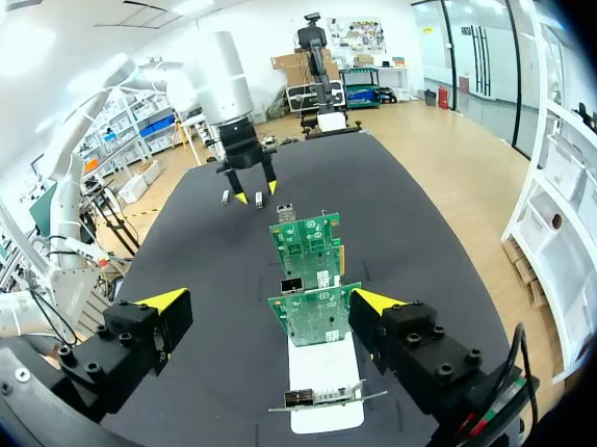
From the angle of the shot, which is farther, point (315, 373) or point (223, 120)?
point (223, 120)

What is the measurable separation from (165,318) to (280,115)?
3.882 meters

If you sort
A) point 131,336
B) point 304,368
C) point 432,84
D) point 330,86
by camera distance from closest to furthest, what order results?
point 131,336
point 304,368
point 330,86
point 432,84

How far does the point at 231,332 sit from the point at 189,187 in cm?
50.4

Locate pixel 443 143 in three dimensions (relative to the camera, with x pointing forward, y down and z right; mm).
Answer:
(2025, -890, 1713)

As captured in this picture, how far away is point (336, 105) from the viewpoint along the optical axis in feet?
9.404

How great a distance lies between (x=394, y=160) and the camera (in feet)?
1.739

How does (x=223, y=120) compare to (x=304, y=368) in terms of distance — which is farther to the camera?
(x=223, y=120)

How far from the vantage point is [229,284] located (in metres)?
0.337

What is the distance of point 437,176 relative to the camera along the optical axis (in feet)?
5.344

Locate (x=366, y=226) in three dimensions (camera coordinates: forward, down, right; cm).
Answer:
(38.2, 0.5, 12.3)

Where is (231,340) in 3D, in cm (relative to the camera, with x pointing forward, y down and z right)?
(26.3, 16.3, -8.9)

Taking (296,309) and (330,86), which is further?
(330,86)

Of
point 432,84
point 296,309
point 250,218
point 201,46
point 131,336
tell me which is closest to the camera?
point 131,336

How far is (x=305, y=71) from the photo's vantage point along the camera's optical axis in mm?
2777

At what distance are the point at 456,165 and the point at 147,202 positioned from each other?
3.552 meters

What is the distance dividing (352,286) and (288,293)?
0.145 ft

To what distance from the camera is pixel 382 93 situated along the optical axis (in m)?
3.234

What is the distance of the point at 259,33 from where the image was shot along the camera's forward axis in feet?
8.273

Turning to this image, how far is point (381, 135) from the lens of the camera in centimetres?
234.5

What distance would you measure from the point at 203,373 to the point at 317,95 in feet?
8.278

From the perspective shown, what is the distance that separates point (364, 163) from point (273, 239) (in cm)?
32.0

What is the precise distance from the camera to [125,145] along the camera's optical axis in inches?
95.52
